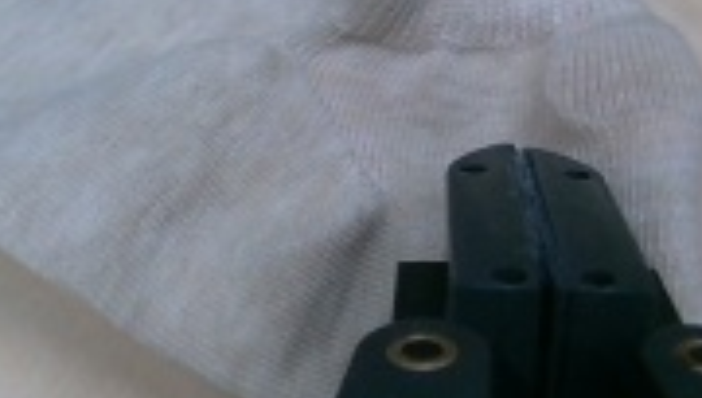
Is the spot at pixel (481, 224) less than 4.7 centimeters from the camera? no
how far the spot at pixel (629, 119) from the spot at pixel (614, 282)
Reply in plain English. Around 3.4 centimeters.
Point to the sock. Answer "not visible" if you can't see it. (497, 91)
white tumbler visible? no
